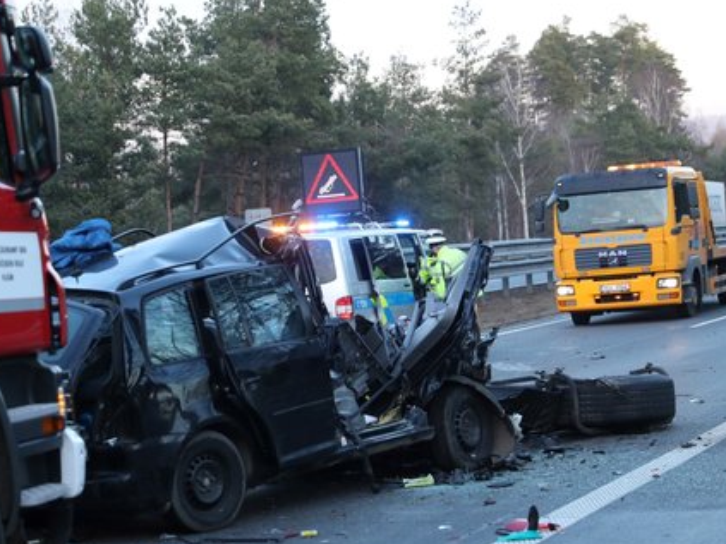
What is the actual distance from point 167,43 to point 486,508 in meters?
37.8

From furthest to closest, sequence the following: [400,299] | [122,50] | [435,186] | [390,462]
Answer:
[435,186], [122,50], [400,299], [390,462]

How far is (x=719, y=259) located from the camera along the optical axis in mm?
24075

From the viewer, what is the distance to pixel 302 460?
7800 mm

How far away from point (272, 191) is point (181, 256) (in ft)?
131

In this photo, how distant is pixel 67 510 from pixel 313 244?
345 inches

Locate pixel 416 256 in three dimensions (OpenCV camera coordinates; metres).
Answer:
(0.69, -0.20, 16.23)

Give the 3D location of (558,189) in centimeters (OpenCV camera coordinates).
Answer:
(347, -146, 2214)

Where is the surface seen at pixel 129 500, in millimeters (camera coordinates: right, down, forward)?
(-1299, 1271, 6917)

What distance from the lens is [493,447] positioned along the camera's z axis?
9.19 m

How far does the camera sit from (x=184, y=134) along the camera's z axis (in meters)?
43.9

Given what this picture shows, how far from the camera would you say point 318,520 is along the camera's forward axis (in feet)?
25.1

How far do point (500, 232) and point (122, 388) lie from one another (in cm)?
7001

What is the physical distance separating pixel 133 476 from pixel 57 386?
1.27 meters

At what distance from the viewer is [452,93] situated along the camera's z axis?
71029mm

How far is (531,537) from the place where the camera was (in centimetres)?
683

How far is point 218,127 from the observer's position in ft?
139

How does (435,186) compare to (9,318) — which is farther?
(435,186)

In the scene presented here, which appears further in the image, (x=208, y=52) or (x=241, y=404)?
(x=208, y=52)

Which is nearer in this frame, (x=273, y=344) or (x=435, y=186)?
(x=273, y=344)

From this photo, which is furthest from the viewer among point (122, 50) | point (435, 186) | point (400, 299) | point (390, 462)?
point (435, 186)

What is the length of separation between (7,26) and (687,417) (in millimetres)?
7240

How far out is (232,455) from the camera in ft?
24.5
